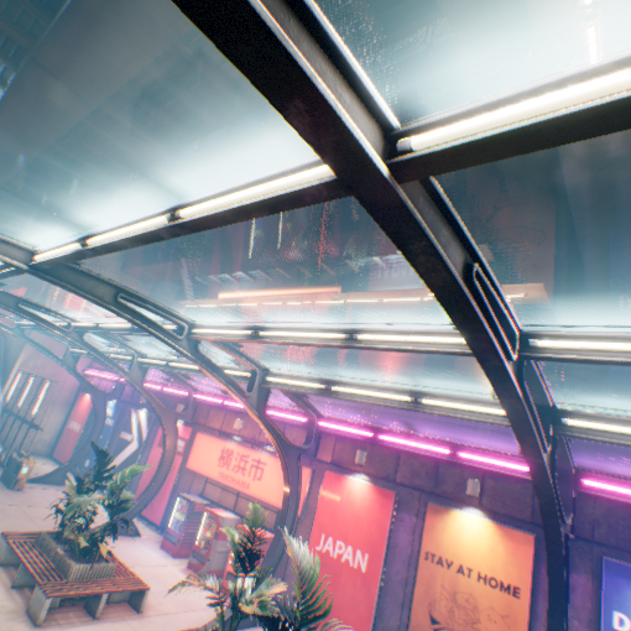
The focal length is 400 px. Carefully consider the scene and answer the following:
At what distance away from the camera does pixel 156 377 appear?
72.6 feet

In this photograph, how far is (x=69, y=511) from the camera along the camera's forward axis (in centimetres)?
951

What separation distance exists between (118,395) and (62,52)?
16.8 metres

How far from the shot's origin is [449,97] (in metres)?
11.6

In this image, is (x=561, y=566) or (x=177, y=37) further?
(x=177, y=37)

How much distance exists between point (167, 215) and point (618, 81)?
368 centimetres

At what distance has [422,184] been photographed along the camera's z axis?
301 cm

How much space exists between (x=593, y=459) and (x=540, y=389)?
5.18 meters

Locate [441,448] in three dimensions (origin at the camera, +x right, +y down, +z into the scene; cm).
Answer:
(333, 356, 1082)

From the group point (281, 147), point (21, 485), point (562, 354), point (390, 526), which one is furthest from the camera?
point (21, 485)

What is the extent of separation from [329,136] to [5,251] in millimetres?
7053

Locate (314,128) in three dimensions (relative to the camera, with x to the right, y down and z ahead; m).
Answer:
(-0.01, -1.02, 2.16)

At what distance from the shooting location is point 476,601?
983cm

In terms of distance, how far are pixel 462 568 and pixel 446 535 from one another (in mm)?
789

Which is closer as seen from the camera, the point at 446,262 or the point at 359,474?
the point at 446,262

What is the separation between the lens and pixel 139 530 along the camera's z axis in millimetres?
15701

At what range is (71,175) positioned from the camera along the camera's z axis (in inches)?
840

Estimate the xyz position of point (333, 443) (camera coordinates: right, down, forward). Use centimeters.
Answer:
(59, 448, 1392)

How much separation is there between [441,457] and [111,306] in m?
8.96

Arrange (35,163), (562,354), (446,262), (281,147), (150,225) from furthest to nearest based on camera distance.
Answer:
(35,163)
(281,147)
(562,354)
(150,225)
(446,262)

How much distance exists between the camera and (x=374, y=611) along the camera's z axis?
11.0m

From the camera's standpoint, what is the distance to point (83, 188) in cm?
2232

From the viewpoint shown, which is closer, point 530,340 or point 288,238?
point 530,340
